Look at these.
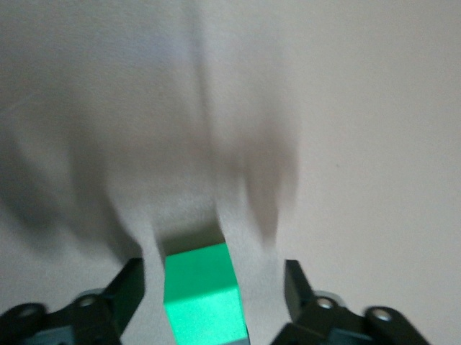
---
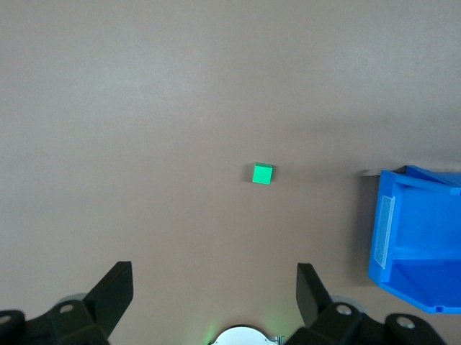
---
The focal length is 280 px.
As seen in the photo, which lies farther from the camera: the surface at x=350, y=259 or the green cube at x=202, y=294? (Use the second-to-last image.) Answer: The surface at x=350, y=259.
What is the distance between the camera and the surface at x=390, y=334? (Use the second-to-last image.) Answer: 9.0 cm.
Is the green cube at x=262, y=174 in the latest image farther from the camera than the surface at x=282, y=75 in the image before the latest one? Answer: Yes.
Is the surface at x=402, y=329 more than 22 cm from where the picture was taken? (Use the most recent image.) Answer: No.
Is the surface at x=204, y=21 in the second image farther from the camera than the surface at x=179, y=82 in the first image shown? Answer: Yes.
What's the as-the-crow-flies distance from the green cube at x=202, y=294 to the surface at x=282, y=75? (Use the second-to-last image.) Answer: 10.7 cm.
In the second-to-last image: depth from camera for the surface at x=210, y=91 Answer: 12.7 cm.
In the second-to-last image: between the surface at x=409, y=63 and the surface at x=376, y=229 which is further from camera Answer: The surface at x=376, y=229.
